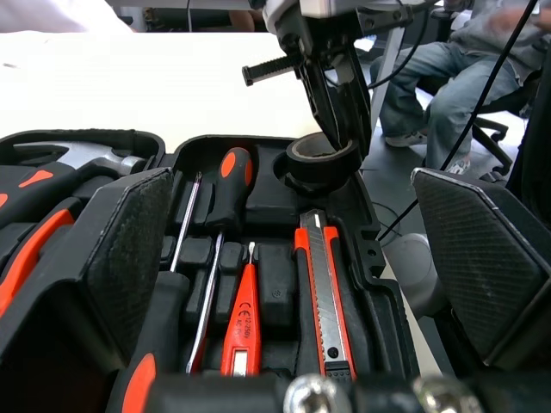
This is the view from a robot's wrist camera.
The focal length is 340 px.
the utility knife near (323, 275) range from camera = 19 cm
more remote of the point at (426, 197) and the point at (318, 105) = The point at (318, 105)
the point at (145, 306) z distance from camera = 8 cm
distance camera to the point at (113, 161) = 27 cm
